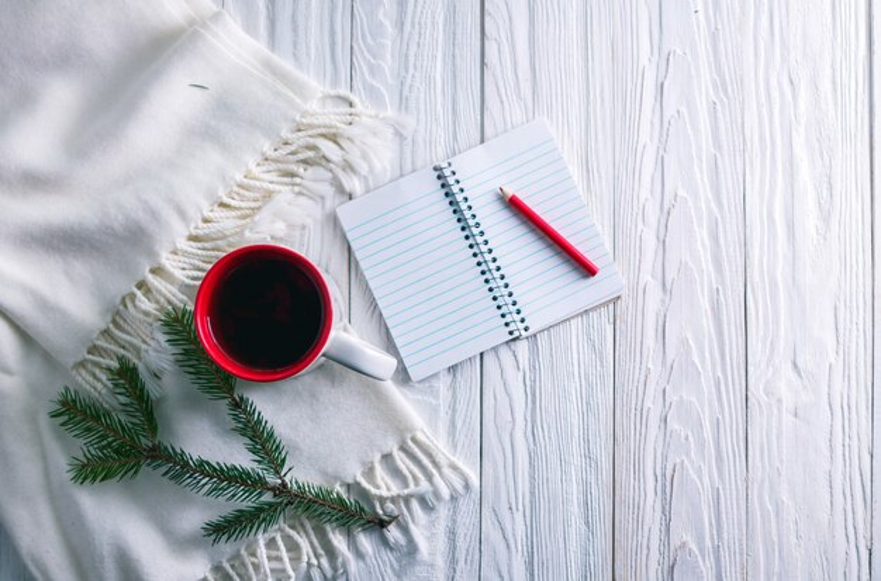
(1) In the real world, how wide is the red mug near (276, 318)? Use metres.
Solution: ~0.080 metres
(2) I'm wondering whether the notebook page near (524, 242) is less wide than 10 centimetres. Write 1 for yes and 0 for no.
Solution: 1
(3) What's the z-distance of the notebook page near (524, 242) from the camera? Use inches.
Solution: ~28.2 inches
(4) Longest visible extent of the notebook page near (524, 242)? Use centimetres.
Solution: ~12.7 centimetres
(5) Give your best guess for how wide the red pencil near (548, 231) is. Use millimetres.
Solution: ~7 millimetres
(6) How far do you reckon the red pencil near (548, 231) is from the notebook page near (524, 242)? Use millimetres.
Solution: ~18 millimetres
